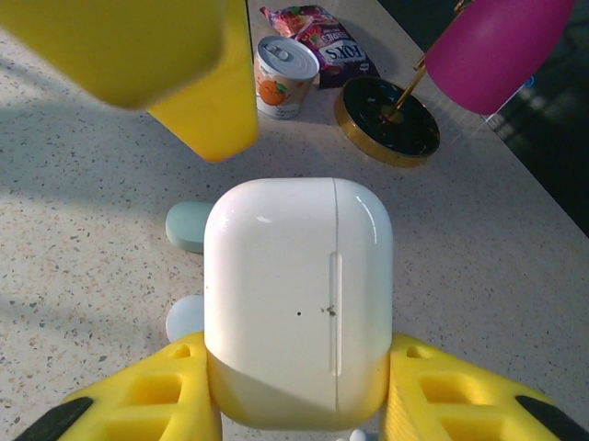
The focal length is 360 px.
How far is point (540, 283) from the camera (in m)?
0.447
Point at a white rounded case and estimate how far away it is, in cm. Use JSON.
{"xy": [184, 317], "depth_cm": 25.8}
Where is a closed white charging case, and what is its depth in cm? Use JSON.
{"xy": [296, 294], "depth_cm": 7.5}
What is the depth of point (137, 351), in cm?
25.9
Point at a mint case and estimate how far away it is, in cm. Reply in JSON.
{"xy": [189, 227], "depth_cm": 29.7}
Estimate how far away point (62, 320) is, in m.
0.253
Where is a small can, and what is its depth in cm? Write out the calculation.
Position in the image: (283, 75)
Endpoints: (286, 38), (286, 118)
Apparent size = 118 − 38 = 80 px
True size ≈ 9.4 cm
Depth = focal length × true size ÷ apparent size = 360 × 9.4 ÷ 80 = 42.3 cm
